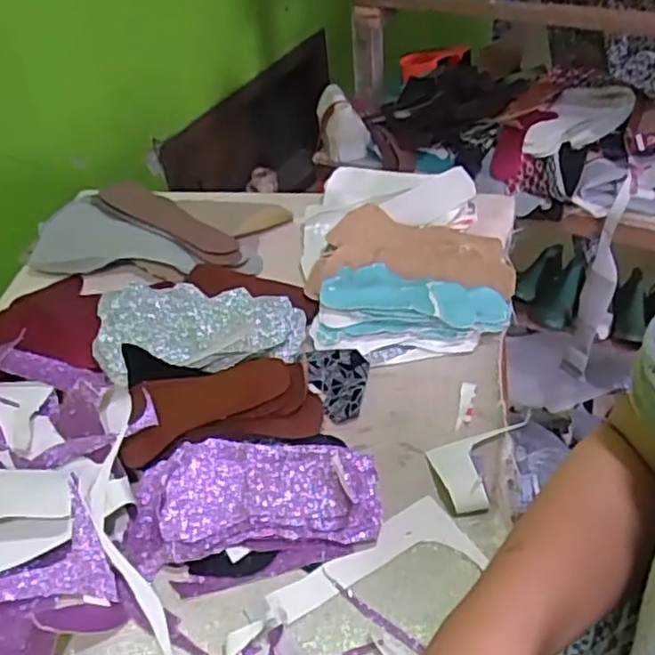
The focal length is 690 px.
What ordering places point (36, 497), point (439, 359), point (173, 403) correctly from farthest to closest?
point (439, 359)
point (173, 403)
point (36, 497)

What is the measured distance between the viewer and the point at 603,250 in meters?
1.112

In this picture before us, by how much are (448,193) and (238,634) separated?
55.0 cm

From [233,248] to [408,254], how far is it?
0.732 ft

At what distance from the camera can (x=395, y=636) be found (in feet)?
1.695

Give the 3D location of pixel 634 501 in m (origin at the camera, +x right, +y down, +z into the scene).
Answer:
(0.154, 0.088, 0.346)

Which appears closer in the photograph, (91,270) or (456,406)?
(456,406)

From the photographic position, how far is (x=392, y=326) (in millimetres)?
730

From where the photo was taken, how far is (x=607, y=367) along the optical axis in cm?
164.9

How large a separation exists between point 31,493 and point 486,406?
414 millimetres

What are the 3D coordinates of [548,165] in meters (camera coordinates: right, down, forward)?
(0.359, -0.263, 1.115)

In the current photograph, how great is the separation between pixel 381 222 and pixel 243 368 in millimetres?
263

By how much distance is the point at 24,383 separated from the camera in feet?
2.194

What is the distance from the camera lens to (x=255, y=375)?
66.8 centimetres

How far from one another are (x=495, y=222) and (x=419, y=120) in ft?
1.331

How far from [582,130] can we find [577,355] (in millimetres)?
416

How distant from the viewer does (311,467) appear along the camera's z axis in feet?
1.958

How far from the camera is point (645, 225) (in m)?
1.082

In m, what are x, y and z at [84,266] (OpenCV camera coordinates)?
(-0.306, -0.077, 0.868)

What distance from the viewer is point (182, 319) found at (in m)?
0.734

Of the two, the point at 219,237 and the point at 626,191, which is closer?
the point at 219,237

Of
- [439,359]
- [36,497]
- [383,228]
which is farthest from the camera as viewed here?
[383,228]
